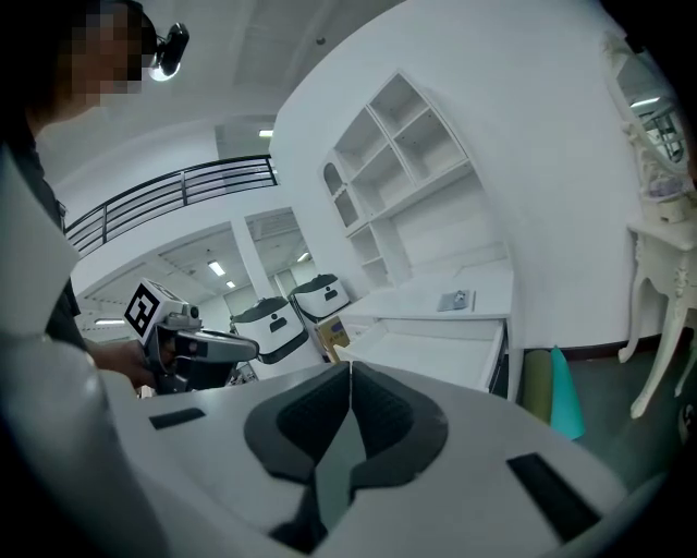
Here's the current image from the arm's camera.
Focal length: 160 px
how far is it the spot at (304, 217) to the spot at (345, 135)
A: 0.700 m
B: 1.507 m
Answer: B
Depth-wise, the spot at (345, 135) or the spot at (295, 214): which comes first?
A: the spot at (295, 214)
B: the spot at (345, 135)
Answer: B
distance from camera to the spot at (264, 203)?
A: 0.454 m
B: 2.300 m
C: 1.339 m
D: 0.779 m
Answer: B
